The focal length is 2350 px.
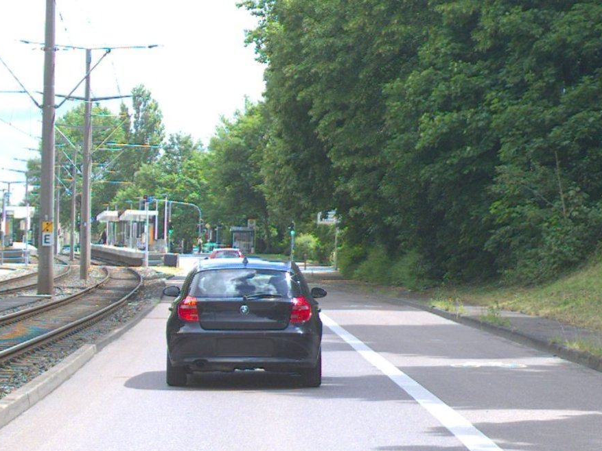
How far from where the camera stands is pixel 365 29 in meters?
73.7

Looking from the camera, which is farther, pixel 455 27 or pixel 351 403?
pixel 455 27

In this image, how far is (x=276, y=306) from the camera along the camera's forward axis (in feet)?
81.2

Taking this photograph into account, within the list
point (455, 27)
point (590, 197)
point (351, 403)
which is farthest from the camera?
point (455, 27)

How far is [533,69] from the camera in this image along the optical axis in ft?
204

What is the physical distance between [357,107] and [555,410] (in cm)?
4929

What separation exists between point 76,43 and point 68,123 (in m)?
2.38

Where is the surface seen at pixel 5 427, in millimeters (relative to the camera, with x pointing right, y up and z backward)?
(-2352, -1602, -18758)

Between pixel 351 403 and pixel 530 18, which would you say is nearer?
pixel 351 403

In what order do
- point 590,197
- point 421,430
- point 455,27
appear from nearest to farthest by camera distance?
point 421,430 < point 590,197 < point 455,27

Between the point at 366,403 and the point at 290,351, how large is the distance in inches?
59.2

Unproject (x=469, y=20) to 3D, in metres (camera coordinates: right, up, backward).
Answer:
(4.70, 5.68, -65.42)

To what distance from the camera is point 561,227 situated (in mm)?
60463

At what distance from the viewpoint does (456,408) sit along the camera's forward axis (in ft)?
74.8

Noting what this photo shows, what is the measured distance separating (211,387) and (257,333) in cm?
101

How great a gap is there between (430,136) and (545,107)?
19.5 ft

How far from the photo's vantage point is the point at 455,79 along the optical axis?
215 ft

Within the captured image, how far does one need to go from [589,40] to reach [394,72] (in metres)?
10.4

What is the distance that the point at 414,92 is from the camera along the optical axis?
216 ft

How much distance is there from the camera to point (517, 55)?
6455 centimetres

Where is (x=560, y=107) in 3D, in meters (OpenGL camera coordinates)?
(6.64, 3.01, -60.17)

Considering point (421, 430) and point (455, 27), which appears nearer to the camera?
point (421, 430)

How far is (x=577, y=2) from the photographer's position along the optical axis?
207 ft
